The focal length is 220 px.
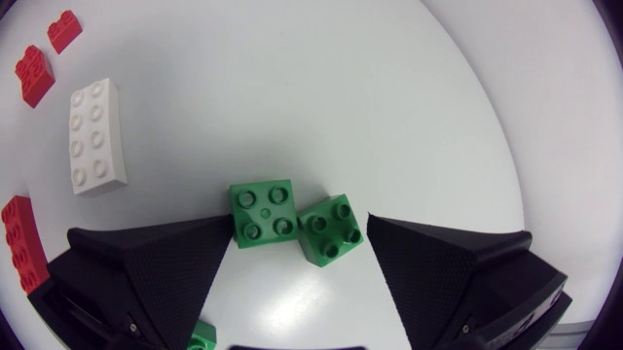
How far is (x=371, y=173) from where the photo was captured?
0.517ft

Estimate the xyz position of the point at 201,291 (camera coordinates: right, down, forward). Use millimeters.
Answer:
(-43, 54, 75)

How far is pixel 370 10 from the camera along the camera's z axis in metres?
0.215

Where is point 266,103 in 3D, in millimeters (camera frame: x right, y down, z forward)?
(-24, -39, 139)

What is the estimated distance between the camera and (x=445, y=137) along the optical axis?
20.8cm

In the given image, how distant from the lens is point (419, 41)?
0.241 meters

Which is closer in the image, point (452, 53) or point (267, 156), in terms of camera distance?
point (267, 156)

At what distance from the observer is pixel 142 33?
114mm

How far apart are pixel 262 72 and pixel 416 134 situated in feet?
0.478

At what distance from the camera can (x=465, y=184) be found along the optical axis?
209 mm

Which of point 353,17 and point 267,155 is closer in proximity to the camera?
point 267,155

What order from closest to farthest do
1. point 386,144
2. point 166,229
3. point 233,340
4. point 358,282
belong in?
1. point 166,229
2. point 233,340
3. point 358,282
4. point 386,144

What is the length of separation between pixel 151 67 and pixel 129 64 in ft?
0.064

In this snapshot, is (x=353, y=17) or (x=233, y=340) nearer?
(x=233, y=340)

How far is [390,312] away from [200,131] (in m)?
0.193

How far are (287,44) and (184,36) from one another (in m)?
0.081

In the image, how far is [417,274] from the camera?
65 millimetres

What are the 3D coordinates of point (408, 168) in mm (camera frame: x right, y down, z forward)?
(89, 4, 174)

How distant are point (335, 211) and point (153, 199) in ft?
0.332

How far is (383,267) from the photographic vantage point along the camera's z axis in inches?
3.61

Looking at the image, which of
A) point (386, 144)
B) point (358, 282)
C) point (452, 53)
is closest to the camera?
point (358, 282)

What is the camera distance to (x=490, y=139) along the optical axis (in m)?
0.272

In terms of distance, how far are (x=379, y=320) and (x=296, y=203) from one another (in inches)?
4.63
